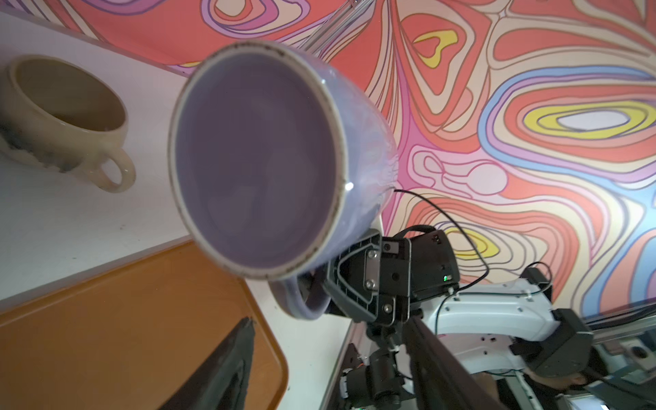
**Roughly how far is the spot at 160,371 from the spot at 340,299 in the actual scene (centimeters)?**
25.1 cm

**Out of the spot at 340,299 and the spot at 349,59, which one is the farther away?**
the spot at 349,59

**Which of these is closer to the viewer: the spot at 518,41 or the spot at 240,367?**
the spot at 240,367

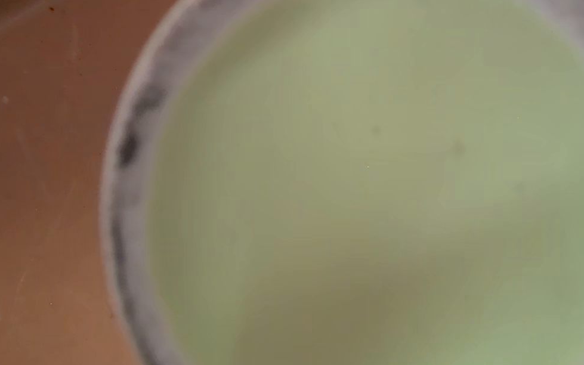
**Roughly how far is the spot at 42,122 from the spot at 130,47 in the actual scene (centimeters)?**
4.3 cm

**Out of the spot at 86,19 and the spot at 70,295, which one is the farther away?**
the spot at 70,295

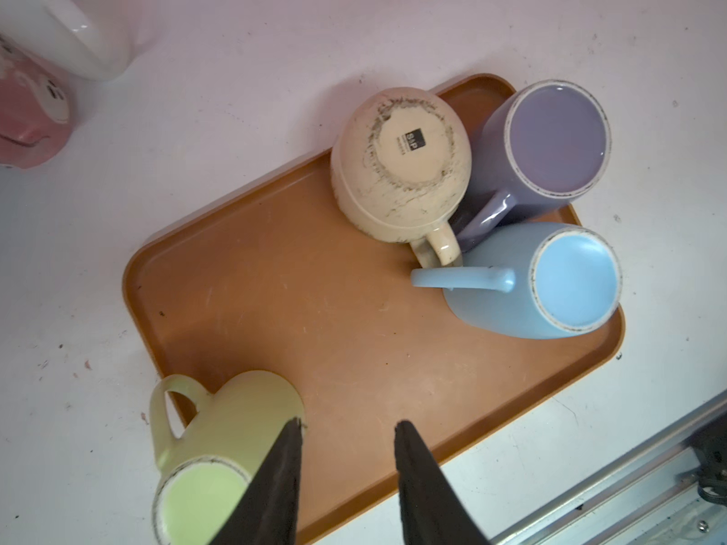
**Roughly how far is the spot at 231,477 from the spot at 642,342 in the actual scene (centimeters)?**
36.3 cm

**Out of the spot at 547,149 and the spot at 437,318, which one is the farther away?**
the spot at 437,318

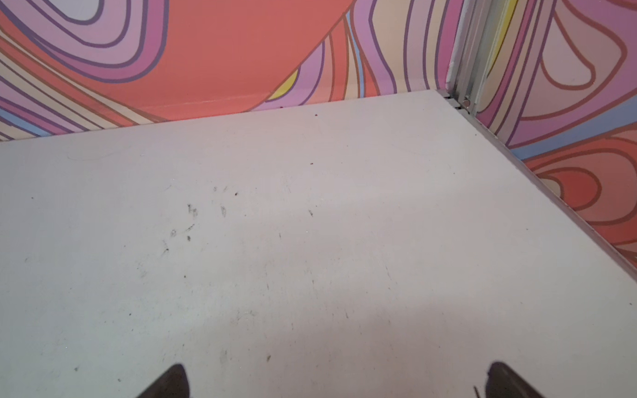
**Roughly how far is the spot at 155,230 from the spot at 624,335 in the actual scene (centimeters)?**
32.3 cm

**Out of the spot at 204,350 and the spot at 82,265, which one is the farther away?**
the spot at 82,265

